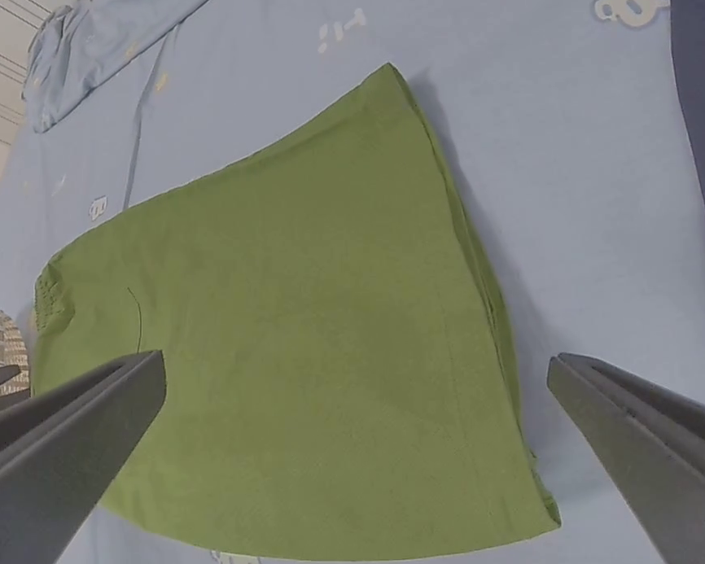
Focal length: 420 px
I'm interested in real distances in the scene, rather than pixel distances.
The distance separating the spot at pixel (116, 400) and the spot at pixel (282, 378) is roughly 17 cm.
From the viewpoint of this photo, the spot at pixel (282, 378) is 25 cm away.
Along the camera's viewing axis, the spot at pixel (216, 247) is 32 cm out.
